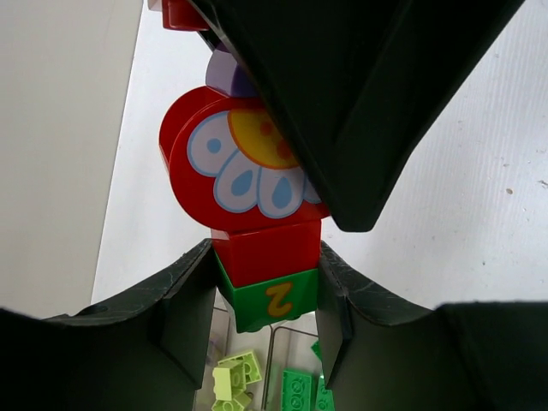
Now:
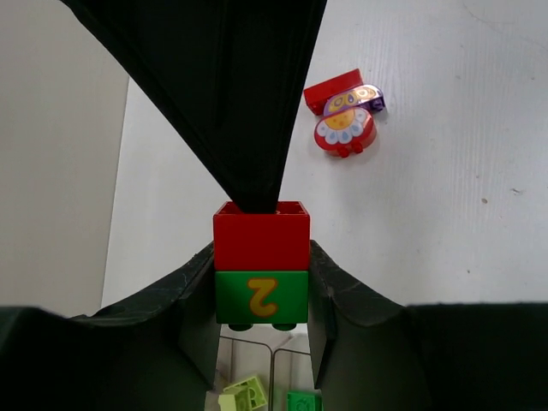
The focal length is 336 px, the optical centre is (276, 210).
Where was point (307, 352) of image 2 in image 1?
[308, 333]
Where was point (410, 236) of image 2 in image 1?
[426, 222]
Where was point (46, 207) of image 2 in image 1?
[44, 162]
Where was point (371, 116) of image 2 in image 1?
hidden
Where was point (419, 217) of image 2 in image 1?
[437, 202]
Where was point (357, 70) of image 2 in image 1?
hidden
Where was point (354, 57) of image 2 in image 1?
hidden
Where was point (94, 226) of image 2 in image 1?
[93, 186]
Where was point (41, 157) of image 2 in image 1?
[40, 108]
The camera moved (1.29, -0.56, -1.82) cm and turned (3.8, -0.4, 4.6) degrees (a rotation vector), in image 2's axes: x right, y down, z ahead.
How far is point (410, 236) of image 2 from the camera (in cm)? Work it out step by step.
Match in image 1: (426, 222)
Lens distortion: small
Corrected for the turn = (426, 222) rotated by (-3.8, 0.4, -4.6) degrees = (431, 232)
Shift in x = 431 - 410 = 21 px
Pixels from centre = 431 - 276 = 155 px
Depth = (focal length * move right - pixels from centre * move ahead) / shift = (336 * 1.29 - 155 * (-1.82)) / 21 = (433.44 - (-282.1)) / 21 = 715.54 / 21 = 34.1 cm
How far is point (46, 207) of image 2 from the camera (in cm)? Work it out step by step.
Match in image 1: (44, 162)
Lens distortion: small
Corrected for the turn = (44, 162) rotated by (-3.8, 0.4, -4.6) degrees = (47, 203)
Shift in y = 203 - 207 = -4 px, too small to triangulate
Estimated depth ≈ 40.8 cm
